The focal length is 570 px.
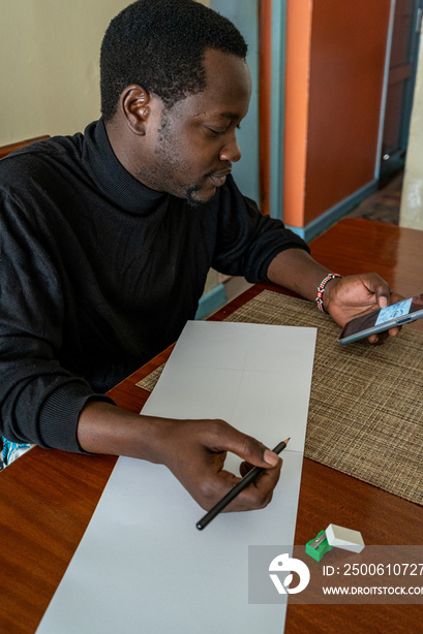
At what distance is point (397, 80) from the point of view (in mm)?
3869

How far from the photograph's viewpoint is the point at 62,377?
73cm

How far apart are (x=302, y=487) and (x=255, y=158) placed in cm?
255

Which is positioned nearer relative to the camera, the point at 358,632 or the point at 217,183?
the point at 358,632

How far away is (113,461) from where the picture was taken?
0.70 meters

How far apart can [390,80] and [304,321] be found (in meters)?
3.34

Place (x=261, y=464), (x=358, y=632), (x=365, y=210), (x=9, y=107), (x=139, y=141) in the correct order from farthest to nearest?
(x=365, y=210) > (x=9, y=107) > (x=139, y=141) > (x=261, y=464) > (x=358, y=632)

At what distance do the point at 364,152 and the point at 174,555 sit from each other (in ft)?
11.6

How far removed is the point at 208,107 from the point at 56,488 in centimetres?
55

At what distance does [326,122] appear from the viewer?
122 inches

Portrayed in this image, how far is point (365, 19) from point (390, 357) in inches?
118

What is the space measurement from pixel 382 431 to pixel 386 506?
0.12 meters

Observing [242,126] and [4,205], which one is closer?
[4,205]

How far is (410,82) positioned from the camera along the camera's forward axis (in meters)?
4.09

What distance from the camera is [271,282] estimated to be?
1148 millimetres

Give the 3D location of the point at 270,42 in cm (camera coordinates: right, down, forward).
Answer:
(29, -136, 279)

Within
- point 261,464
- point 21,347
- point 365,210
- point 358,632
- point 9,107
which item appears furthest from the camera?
point 365,210

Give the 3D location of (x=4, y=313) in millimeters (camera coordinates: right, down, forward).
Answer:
(-275, -5, 757)

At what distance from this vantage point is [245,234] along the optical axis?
1.20 metres

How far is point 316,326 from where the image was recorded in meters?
0.98

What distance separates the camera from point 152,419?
67 cm

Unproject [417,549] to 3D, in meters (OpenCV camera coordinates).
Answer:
(0.21, 0.23, 0.58)

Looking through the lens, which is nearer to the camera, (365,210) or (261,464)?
(261,464)
